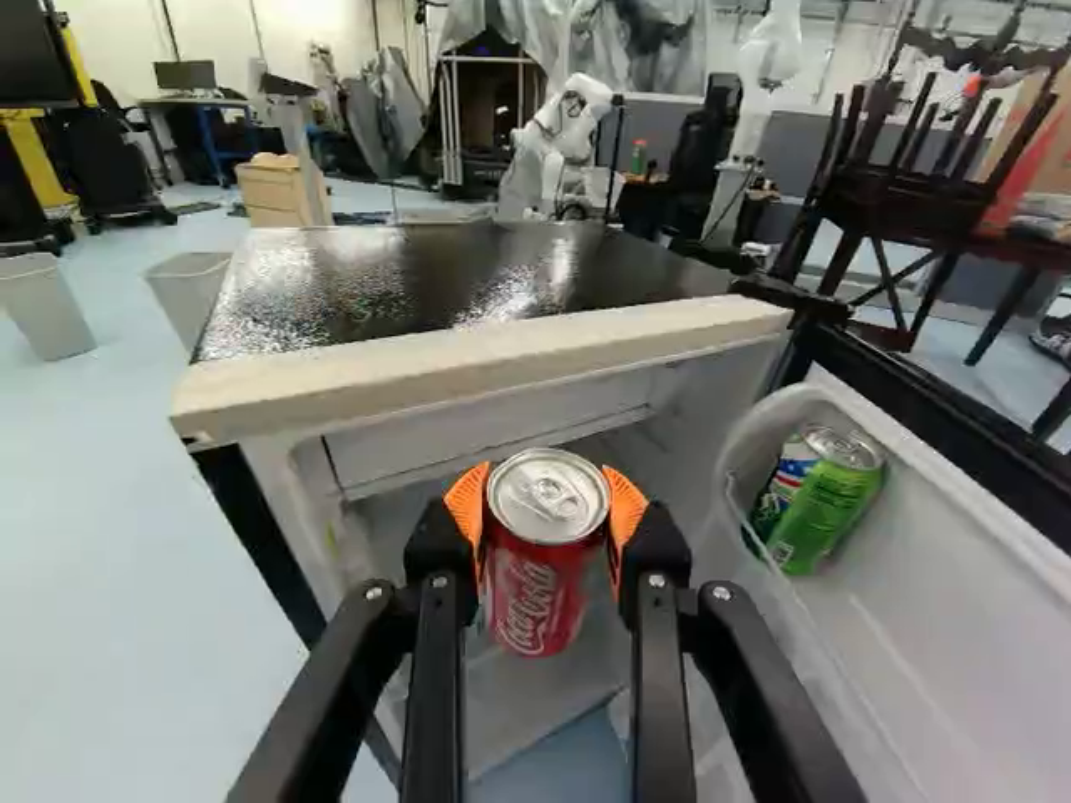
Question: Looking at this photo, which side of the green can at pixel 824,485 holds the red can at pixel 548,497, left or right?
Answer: left

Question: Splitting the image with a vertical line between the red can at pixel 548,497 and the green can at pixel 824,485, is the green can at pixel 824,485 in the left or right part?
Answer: right

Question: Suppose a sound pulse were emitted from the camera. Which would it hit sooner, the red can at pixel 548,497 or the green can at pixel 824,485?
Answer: the red can

